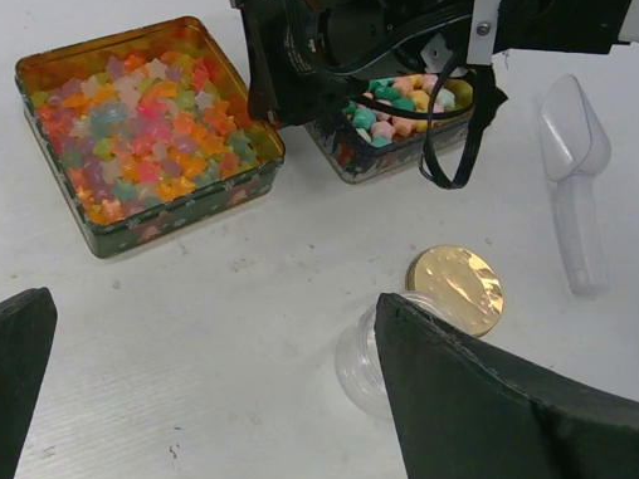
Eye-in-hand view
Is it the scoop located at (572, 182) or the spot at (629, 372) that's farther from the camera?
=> the scoop located at (572, 182)
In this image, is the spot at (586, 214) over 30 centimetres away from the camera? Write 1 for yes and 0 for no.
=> 1
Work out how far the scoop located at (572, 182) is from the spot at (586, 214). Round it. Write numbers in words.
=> four centimetres
